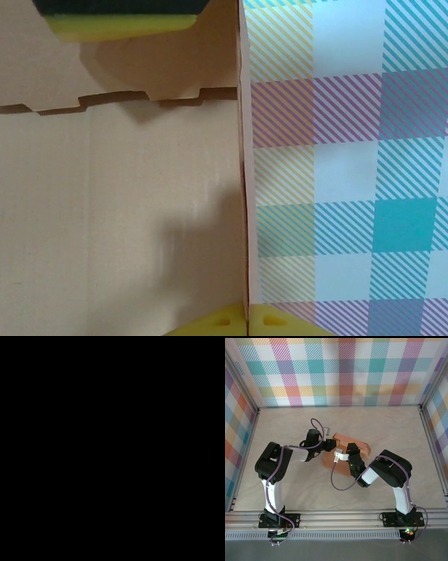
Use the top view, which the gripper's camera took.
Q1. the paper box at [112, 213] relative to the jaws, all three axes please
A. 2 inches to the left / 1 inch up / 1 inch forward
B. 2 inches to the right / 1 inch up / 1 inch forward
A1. A

